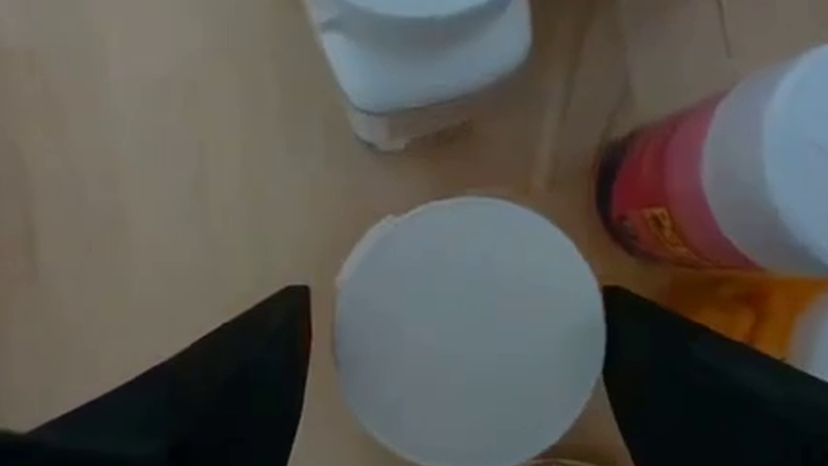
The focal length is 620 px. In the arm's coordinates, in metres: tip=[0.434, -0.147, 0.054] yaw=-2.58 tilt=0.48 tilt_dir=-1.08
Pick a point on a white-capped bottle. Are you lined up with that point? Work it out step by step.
White-capped bottle: at (466, 329)
Where the gripper would land: (465, 321)
Error right in the image ≈ -0.001 m
Error up in the image ≈ 0.000 m
Image right, in the arm's axes = (cos(yaw), sin(yaw)) = (cos(-2.58), sin(-2.58)) = (-0.846, -0.533)
Image up, in the arm's axes = (-sin(yaw), cos(yaw)) = (0.533, -0.846)
Move = error right × image right + error up × image up = -0.001 × (-0.846, -0.533) + 0.000 × (0.533, -0.846) = (0.001, 0.001) m
Target = tip + move = (0.434, -0.147) + (0.001, 0.001) = (0.435, -0.146) m
Length of the move = √(0.001² + 0.001²) = 0.001 m
Lined up (within 0.02 m)? 0.001 < 0.02, so yes
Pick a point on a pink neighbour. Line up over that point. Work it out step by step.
Pink neighbour: at (786, 172)
Where the gripper would land: (465, 321)
Error right in the image ≈ 0.047 m
Error up in the image ≈ 0.022 m
Image right, in the arm's axes = (cos(yaw), sin(yaw)) = (cos(-2.58), sin(-2.58)) = (-0.846, -0.533)
Image up, in the arm's axes = (-sin(yaw), cos(yaw)) = (0.533, -0.846)
Move = error right × image right + error up × image up = 0.047 × (-0.846, -0.533) + 0.022 × (0.533, -0.846) = (-0.028, -0.044) m
Target = tip + move = (0.434, -0.147) + (-0.028, -0.044) = (0.406, -0.191) m
Length of the move = √((-0.028)² + (-0.044)²) = 0.052 m
Lined up to begin with (within 0.02 m)? 0.052 ≥ 0.02, so no
